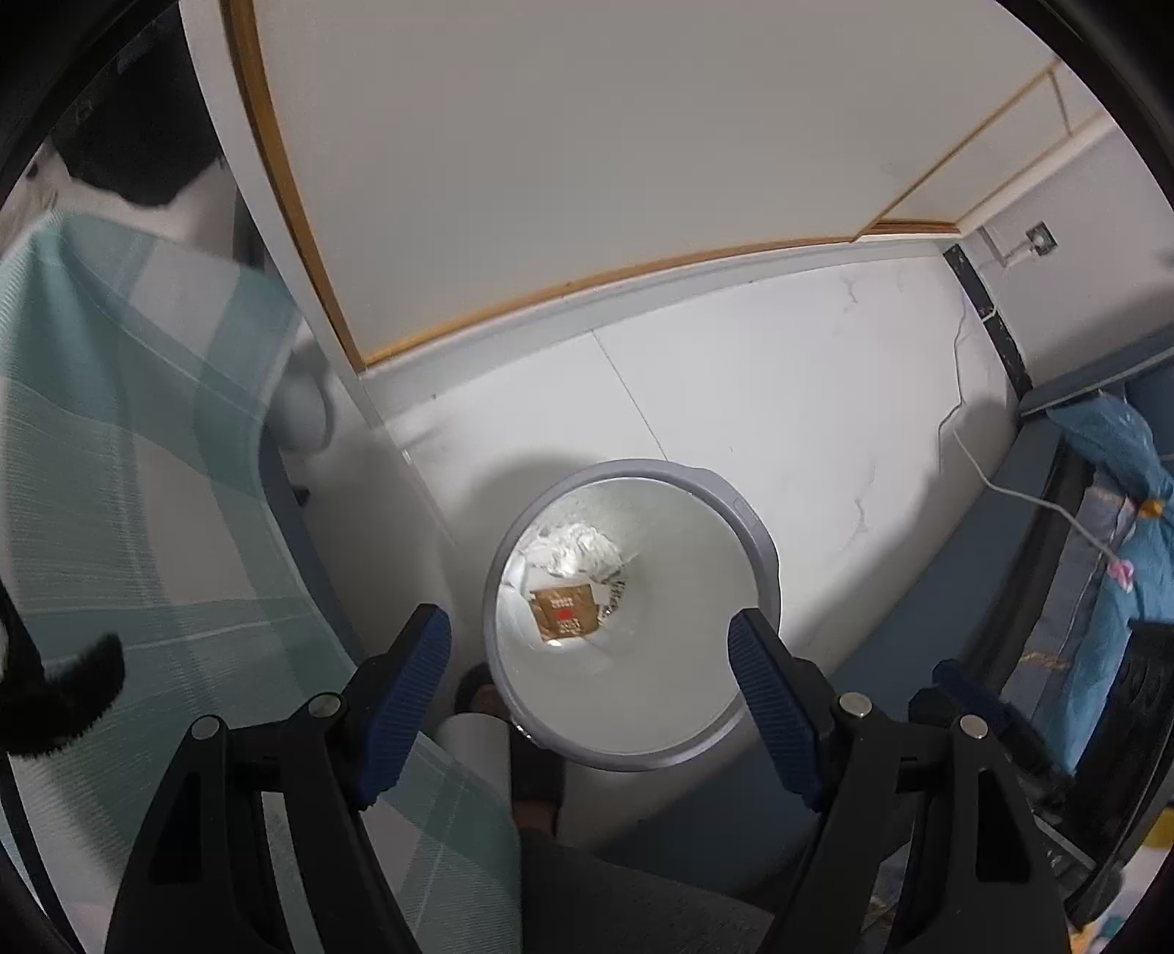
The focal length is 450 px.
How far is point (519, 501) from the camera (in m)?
0.51
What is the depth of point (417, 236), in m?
0.25
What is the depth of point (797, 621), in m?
0.55
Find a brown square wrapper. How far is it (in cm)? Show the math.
Location: (563, 615)
Opposite edges: (533, 615), (599, 608)
Apparent size = √((599 - 533)² + (615 - 608)²) = 66 px
True size ≈ 6.8 cm
Distance from the camera = focal length × true size / apparent size = 450 × 6.8 / 66 = 46.4 cm
